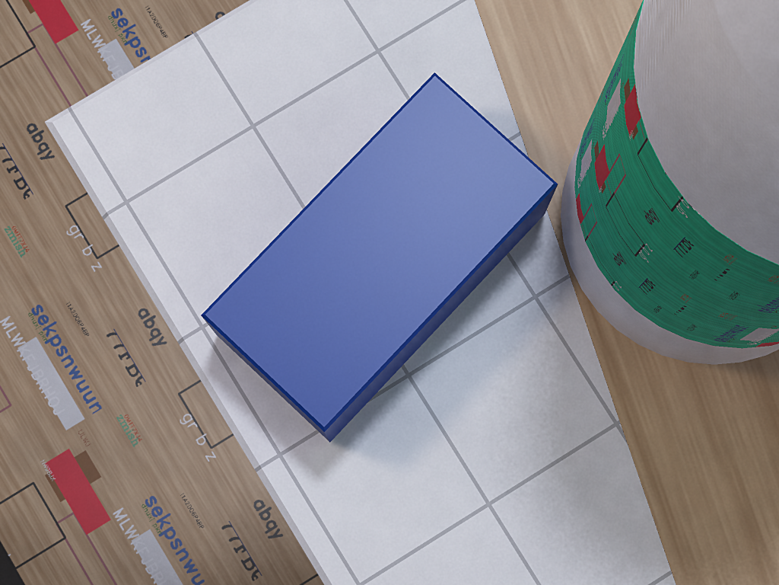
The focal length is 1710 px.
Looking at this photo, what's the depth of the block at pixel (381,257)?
46 cm.

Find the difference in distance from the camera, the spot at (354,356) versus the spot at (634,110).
10 cm.

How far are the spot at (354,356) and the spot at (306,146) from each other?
8 cm.

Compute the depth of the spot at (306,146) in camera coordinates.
51 cm.

